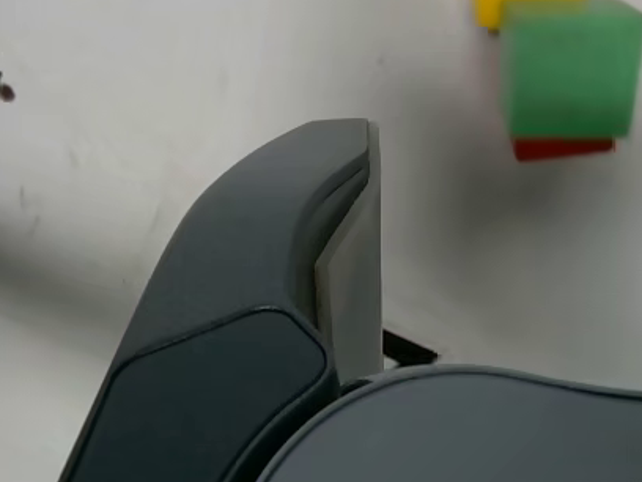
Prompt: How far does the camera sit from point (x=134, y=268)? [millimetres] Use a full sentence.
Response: The z-distance from the camera to point (x=134, y=268) is 357 mm.

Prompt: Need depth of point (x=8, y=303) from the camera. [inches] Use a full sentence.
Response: The z-distance from the camera to point (x=8, y=303) is 15.1 in.

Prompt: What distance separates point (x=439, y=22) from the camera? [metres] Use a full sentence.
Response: From the lens, point (x=439, y=22) is about 0.260 m away.

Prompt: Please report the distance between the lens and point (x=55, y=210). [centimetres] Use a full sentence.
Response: From the viewpoint of this photo, point (x=55, y=210) is 34.3 cm away.

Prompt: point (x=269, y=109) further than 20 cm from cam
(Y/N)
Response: Y.

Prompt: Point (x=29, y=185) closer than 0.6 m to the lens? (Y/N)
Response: Y.

